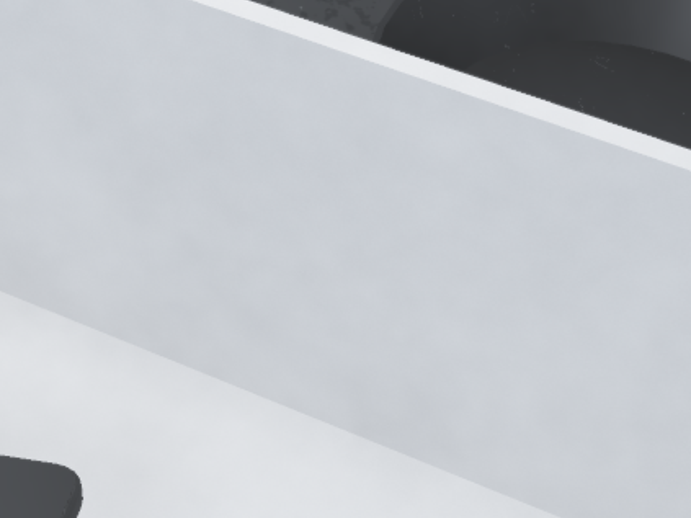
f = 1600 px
- How much distance separates the camera from the surface at <128, 255>? Tell me briefly.
- The depth at the surface at <128, 255> is 56.5 cm.
- Checking: how far is the surface at <111, 407> from my camera right now? Answer in a sentence.
- From the look of it, the surface at <111, 407> is 57.6 cm from the camera.
- Tell me the distance between the camera and the surface at <678, 379>. Tell me briefly.
- The depth at the surface at <678, 379> is 50.5 cm.
- For this image, determine the depth of the surface at <87, 198>. Answer in a sentence.
- In camera coordinates, the surface at <87, 198> has a depth of 55.3 cm.
